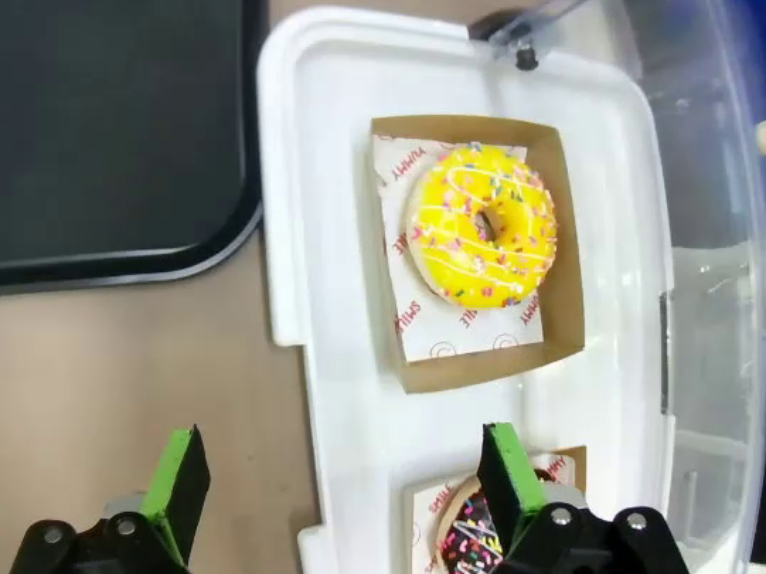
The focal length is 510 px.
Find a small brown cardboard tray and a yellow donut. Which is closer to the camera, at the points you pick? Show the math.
Small brown cardboard tray: at (562, 287), depth ≈ 30.4 cm
Yellow donut: at (480, 211), depth ≈ 27.4 cm
Depths: 27.4 < 30.4
Closer: yellow donut
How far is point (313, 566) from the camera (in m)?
0.24
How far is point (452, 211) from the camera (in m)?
0.26
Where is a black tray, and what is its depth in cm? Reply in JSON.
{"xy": [89, 150], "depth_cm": 23.1}
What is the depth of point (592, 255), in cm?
34.8
